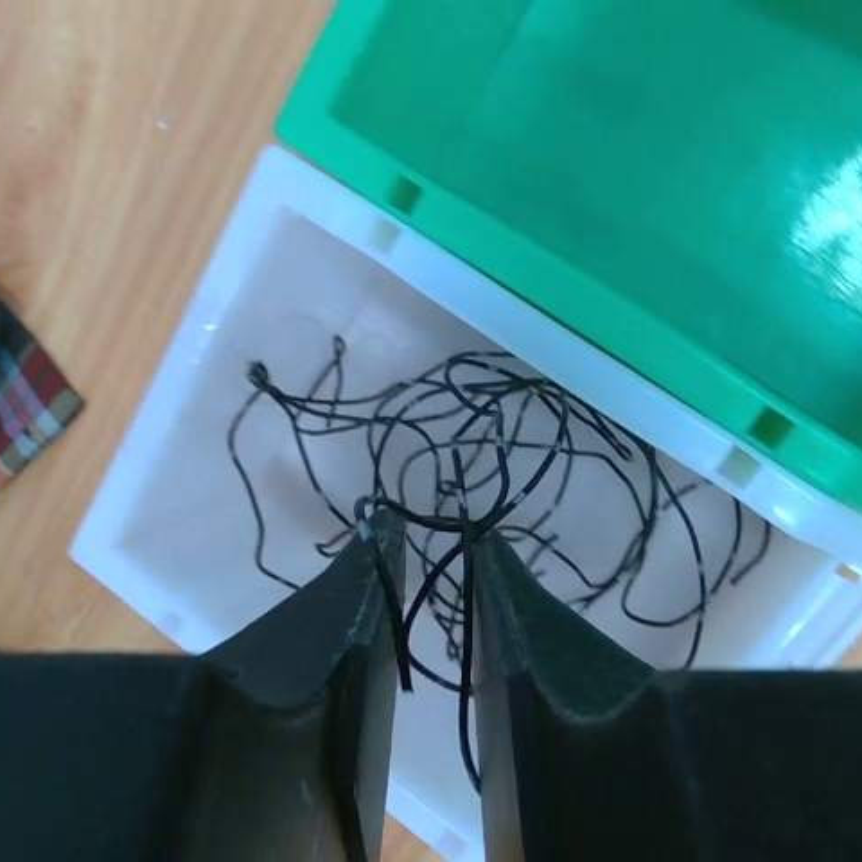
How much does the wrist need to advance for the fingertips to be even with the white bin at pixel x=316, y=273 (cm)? about 7.9 centimeters
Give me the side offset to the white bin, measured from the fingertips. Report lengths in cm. 3.2 centimeters left
